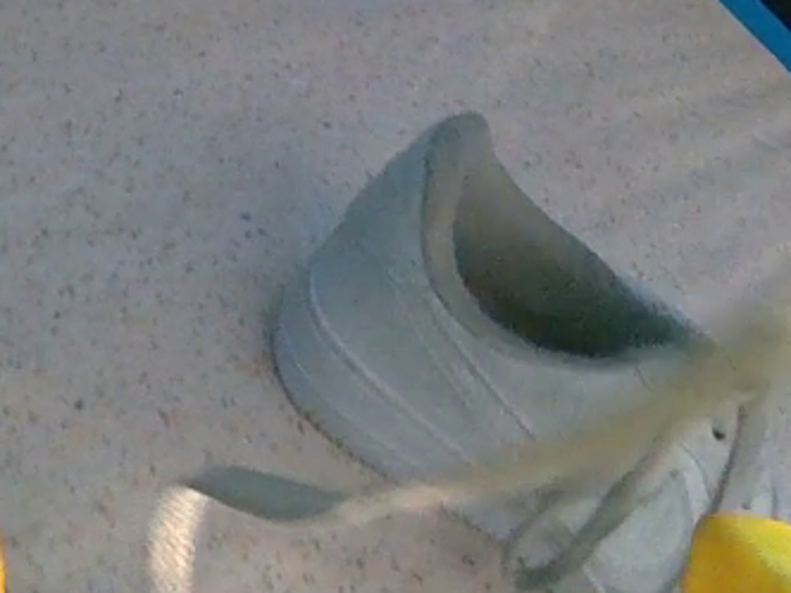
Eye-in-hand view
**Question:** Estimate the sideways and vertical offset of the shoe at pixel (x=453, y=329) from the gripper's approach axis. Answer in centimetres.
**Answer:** 3.3 cm right and 8.0 cm down

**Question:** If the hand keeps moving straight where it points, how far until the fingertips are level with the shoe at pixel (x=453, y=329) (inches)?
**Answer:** 6.4 in

